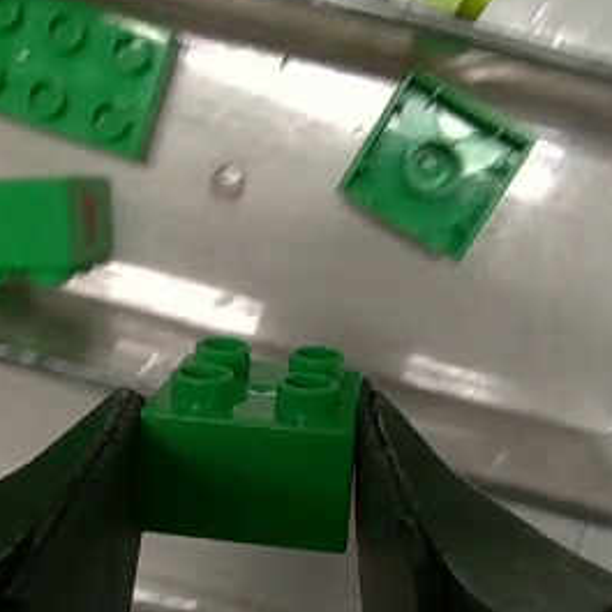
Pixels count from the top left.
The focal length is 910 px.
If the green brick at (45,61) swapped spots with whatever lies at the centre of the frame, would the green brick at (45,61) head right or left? Right.
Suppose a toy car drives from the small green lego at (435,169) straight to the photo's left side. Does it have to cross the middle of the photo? Yes.
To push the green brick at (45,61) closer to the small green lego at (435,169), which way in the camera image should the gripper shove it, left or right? Right.
